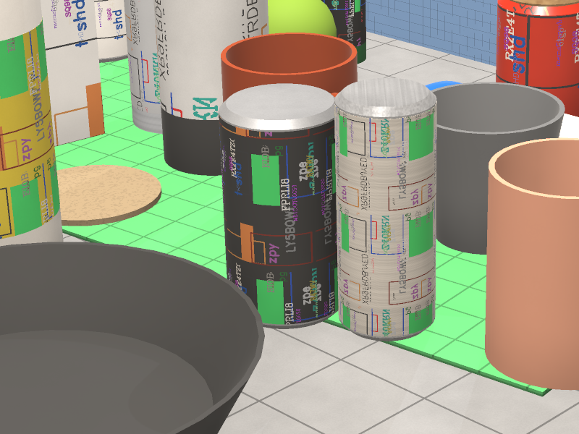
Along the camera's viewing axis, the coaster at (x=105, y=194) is 106.4 cm out.
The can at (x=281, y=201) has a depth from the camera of 85.7 cm.
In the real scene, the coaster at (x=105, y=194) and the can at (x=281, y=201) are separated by 23.8 cm, point to point.
